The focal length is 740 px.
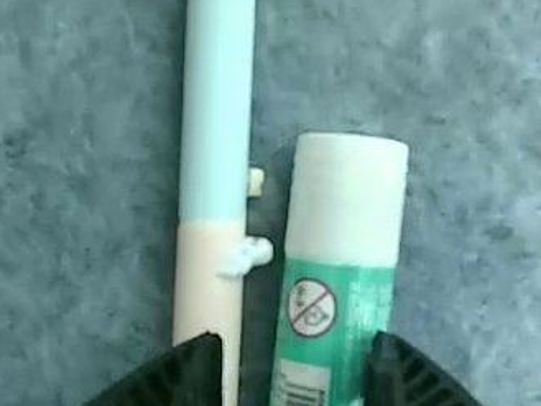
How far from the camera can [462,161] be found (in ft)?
0.459

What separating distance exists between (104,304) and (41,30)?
52mm

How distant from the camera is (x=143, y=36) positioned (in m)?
0.137

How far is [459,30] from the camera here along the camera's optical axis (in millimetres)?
140

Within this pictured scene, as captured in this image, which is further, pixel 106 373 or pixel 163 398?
pixel 106 373

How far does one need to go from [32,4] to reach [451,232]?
0.088m

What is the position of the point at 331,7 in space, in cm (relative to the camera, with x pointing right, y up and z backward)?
(1.1, 3.6, -13.9)

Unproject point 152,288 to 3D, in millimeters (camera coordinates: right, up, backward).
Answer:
(-22, -16, -137)

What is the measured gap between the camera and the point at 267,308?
136mm

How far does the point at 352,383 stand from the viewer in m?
0.123

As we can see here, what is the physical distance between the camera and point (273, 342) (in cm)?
13.6

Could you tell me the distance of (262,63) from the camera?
138mm

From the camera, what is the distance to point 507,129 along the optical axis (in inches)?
5.52

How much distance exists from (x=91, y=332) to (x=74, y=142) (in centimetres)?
3.5

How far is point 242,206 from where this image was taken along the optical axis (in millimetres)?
132

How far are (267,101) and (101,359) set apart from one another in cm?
5.7

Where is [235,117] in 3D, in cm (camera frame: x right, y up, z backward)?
(-0.6, 1.5, -13.0)

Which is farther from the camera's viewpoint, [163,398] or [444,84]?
[444,84]

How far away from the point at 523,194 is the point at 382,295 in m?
0.037

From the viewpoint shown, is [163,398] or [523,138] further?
[523,138]

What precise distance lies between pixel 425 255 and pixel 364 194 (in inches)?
0.97
